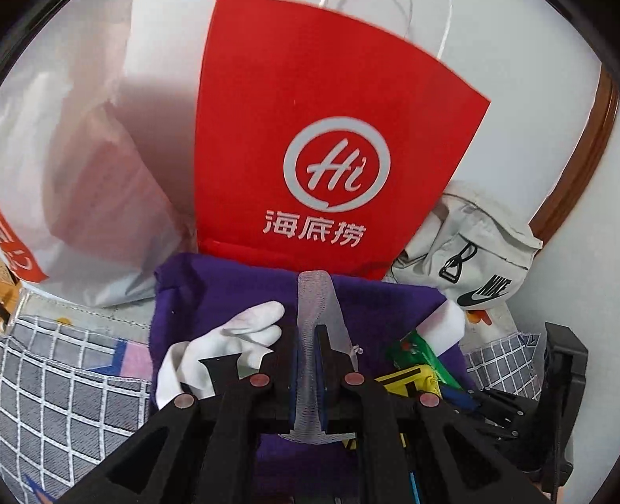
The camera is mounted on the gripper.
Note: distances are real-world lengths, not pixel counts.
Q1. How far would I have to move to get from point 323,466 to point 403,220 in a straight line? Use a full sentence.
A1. A string stretched from point 323,466 to point 403,220 would measure 9.5 inches.

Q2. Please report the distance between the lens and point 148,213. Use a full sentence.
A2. Point 148,213 has a depth from the camera of 6.9 inches.

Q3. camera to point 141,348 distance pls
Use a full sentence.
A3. Point 141,348 sits 6.9 inches from the camera.

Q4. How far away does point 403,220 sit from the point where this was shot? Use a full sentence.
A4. Measured from the camera, point 403,220 is 9.0 inches away.

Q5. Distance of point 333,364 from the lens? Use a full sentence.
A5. The estimated depth of point 333,364 from the camera is 3.4 inches.

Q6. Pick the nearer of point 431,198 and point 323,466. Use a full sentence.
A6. Measured from the camera, the closer of point 431,198 and point 323,466 is point 323,466.

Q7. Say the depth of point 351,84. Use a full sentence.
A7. The estimated depth of point 351,84 from the camera is 5.3 inches.

